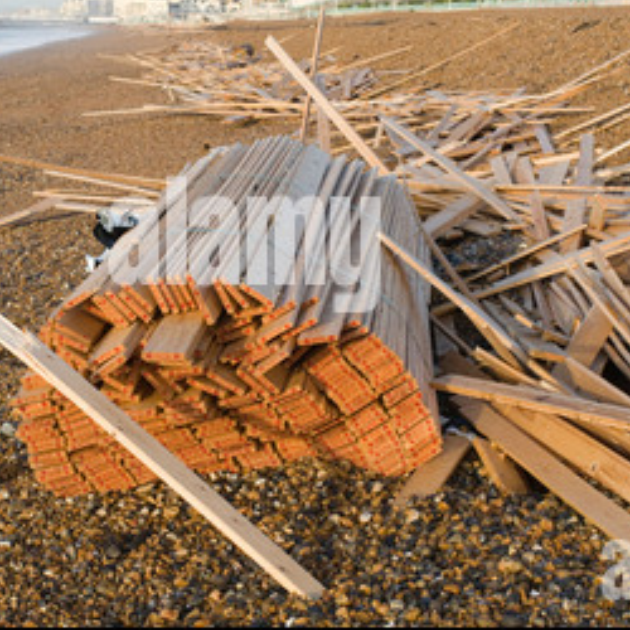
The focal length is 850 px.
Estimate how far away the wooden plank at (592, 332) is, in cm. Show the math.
Edge pixels: (605, 310), (576, 361)
True size ~ 27.6 cm
Size in pixels = sqrt((605 - 576)**2 + (361 - 310)**2) = 59 px
Depth = focal length * true size / size in pixels = 850 * 27.6 / 59 = 397.6 cm
